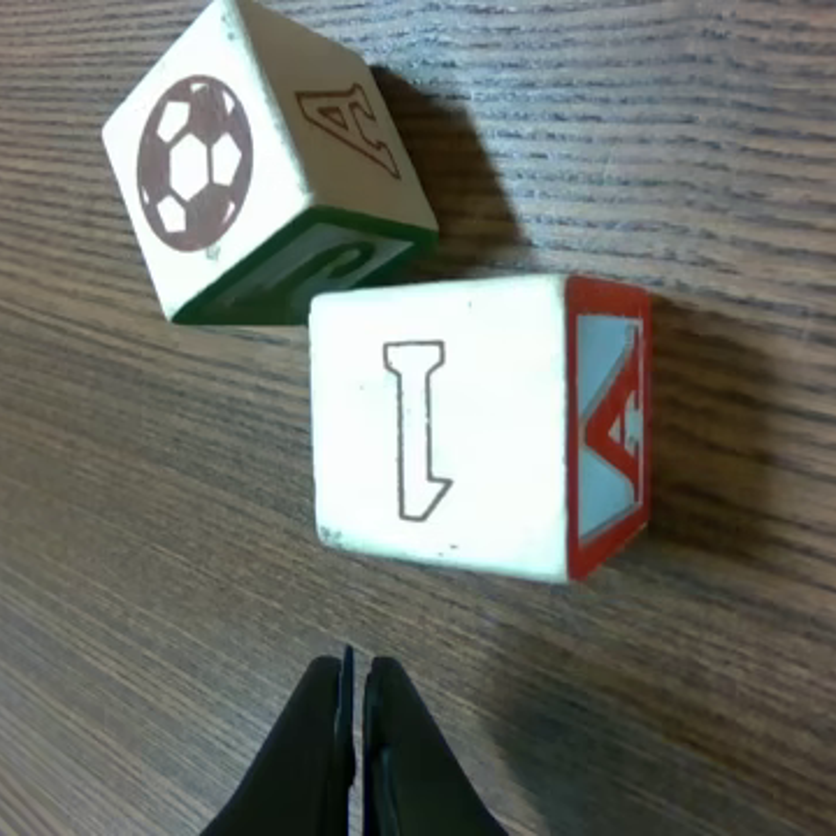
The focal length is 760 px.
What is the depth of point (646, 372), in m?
0.09
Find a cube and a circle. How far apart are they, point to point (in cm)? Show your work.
Cube: at (268, 184), depth ≈ 8.7 cm
Circle: at (196, 131), depth ≈ 9.4 cm
Difference in the image plane ≈ 1.3 cm
Depth difference = 9.4 − 8.7 = 0.7 cm
Straight-line distance = √(difference in the image plane² + depth difference²) = √(1.3² + 0.7²) = 1.5 cm
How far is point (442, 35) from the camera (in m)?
0.11
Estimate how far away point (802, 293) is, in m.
0.08
